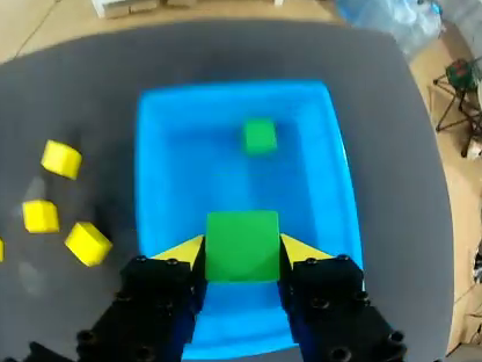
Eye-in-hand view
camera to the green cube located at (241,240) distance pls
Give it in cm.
It's roughly 10.7 centimetres from the lens.
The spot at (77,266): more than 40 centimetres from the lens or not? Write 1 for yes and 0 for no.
0
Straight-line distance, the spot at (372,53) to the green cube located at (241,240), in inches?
Roughly 14.4 inches.
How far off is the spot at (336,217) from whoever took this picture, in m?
About 0.207 metres from the camera.
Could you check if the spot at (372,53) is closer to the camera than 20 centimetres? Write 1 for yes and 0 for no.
0
